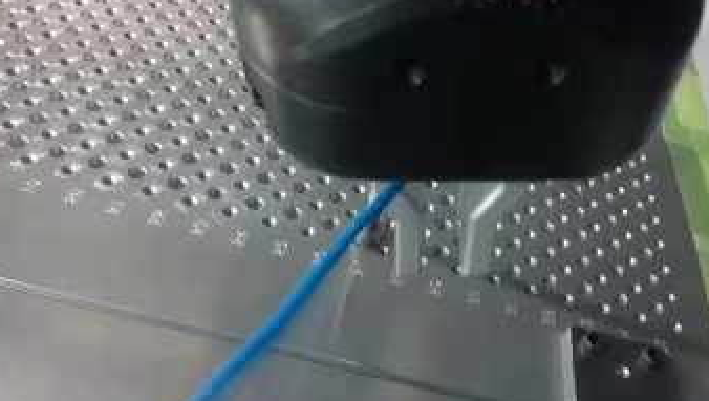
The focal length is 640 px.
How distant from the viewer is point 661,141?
17.46 inches

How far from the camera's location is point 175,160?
1.126ft

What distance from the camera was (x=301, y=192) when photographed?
0.35m

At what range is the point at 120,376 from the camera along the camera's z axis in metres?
0.26

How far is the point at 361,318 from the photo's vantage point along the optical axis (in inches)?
11.61

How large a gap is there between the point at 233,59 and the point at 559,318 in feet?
0.83

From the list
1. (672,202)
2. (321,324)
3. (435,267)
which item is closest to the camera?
(321,324)

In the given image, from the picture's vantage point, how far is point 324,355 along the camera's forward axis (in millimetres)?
277

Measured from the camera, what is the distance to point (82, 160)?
1.087 feet

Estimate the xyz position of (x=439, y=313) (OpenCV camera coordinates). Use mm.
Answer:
(41, 55, 304)

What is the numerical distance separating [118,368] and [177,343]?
0.02 m

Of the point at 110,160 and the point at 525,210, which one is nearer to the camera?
the point at 110,160

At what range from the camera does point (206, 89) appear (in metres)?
0.39

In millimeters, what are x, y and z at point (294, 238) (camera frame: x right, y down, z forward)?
(-30, 19, 321)

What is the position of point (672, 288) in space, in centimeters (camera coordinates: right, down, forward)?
(17.7, 4.9, 34.4)

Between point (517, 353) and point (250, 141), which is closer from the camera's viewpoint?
point (517, 353)

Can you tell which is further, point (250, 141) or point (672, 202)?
point (672, 202)

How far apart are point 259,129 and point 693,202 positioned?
0.28 m

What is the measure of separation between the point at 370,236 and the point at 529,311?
9.0 cm

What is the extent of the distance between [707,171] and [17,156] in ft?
1.38

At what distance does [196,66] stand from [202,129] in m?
0.06

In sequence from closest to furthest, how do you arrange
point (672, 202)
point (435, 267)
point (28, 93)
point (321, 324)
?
point (321, 324), point (435, 267), point (28, 93), point (672, 202)

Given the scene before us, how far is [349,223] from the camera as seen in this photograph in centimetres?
33.1
